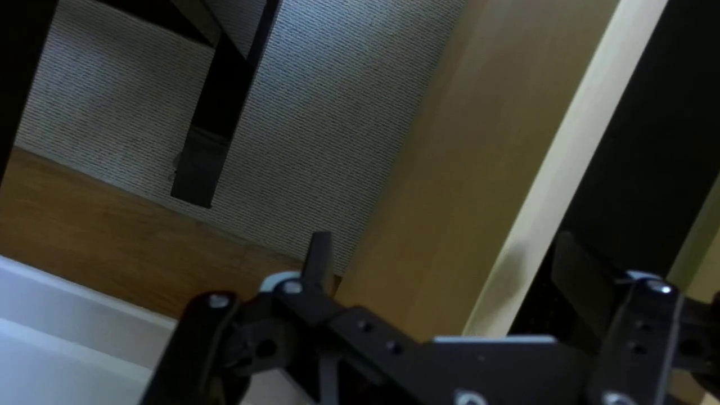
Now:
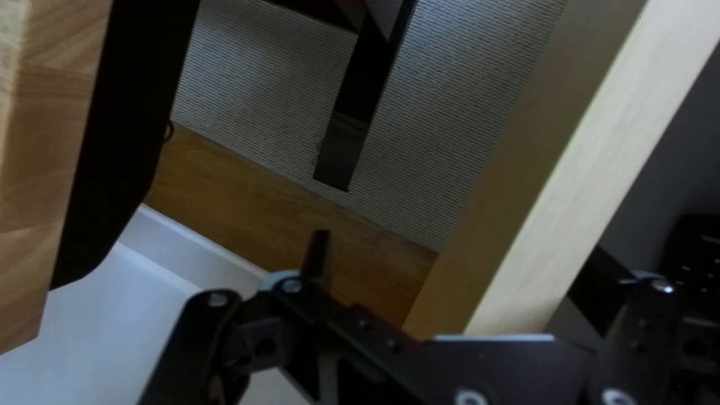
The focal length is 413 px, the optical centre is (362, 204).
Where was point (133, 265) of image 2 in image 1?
out of view
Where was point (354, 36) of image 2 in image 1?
[211, 50]
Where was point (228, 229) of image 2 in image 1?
[67, 256]
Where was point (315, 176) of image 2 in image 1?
[172, 193]
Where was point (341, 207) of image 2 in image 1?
[204, 223]
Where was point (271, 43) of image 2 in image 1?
[113, 49]
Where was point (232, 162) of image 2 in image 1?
[68, 179]
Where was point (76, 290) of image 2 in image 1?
out of view
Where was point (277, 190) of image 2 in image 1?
[127, 209]
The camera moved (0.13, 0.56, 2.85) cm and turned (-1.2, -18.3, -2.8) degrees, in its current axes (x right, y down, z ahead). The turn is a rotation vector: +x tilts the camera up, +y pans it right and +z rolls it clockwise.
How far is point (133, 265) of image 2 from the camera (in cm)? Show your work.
Match in image 1: out of view, so can't triangulate
Estimated depth: about 77.2 cm
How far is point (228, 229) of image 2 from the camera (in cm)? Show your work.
Match in image 1: (67, 256)
Lens distortion: small
With the camera's turn undone = (67, 256) rotated by (1.2, 18.3, 2.8) degrees = (233, 231)
Disparity in x = 233 - 228 = 5 px, too small to triangulate
Estimated depth: about 95.6 cm
